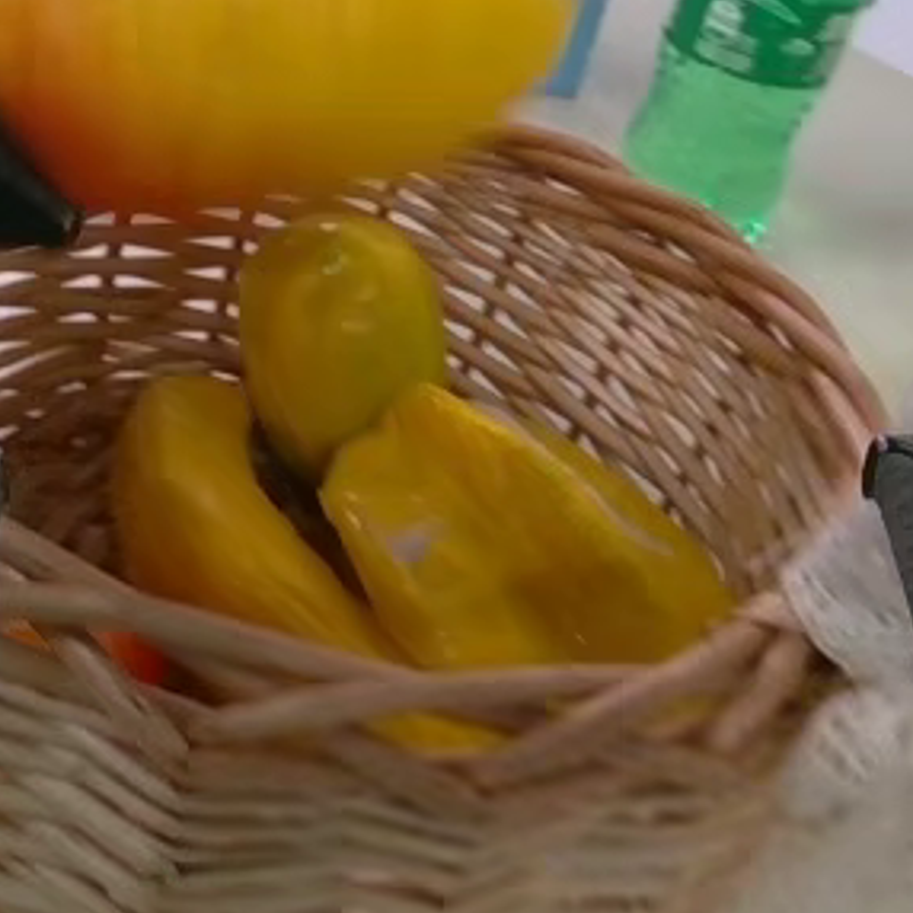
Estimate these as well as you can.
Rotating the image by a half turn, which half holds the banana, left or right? right
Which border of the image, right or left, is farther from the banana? right
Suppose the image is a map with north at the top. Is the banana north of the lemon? no
